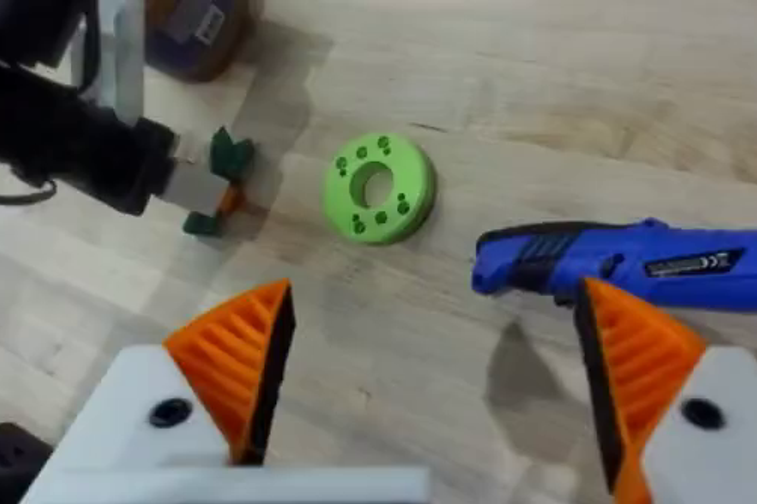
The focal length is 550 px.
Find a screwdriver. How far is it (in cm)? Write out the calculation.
Position in the image: (729, 270)
Edge pixels: (682, 306), (685, 230)
Apparent size = √((685 - 682)² + (306 - 230)²) = 76 px
Real size ≈ 4.4 cm
Distance from the camera = focal length · real size / apparent size = 550 · 4.4 / 76 = 31.8 cm
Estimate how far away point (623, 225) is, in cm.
34.0
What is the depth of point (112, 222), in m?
0.555
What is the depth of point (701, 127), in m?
0.359
